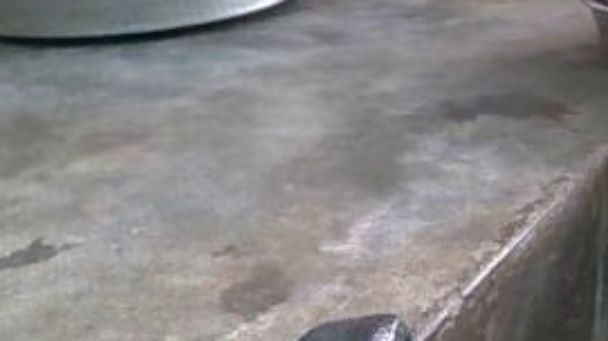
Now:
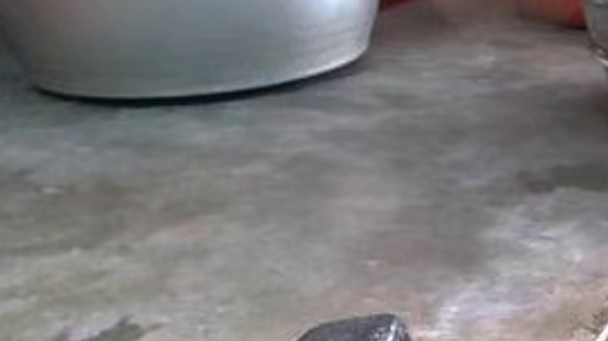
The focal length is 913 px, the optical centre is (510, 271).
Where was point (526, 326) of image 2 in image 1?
[434, 239]
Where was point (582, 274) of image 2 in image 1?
[495, 193]
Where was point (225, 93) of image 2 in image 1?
[155, 32]
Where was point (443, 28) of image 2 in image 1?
out of view
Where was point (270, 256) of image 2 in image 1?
[189, 182]
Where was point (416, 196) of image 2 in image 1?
[339, 125]
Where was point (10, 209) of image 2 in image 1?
out of view
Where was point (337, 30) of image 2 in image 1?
out of view
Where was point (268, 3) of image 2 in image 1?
out of view
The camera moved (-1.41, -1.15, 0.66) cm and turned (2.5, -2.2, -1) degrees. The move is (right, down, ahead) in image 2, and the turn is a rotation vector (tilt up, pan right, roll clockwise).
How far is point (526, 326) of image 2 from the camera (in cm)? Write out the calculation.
In image 1: (434, 239)
Lens distortion: small
Without the rotation = (434, 239) rotated by (-2.5, 2.2, 1) degrees = (469, 278)
Disparity in x = 469 - 526 = -57 px
Pixels from centre = 469 - 510 = -41 px
Depth = (focal length * move right - pixels from centre * move ahead) / disparity = (913 * (-1.41) - (-41) * 0.66) / (-57) = (-1287.33 - (-27.06)) / (-57) = -1260.27 / (-57) = 22.1 cm
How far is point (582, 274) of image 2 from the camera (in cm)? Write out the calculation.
In image 1: (495, 193)
Lens distortion: small
Without the rotation = (495, 193) rotated by (-2.5, 2.2, 1) degrees = (531, 233)
Disparity in x = 531 - 582 = -51 px
Pixels from centre = 531 - 510 = 21 px
Depth = (focal length * move right - pixels from centre * move ahead) / disparity = (913 * (-1.41) - 21 * 0.66) / (-51) = (-1287.33 - 13.86) / (-51) = -1301.19 / (-51) = 25.5 cm
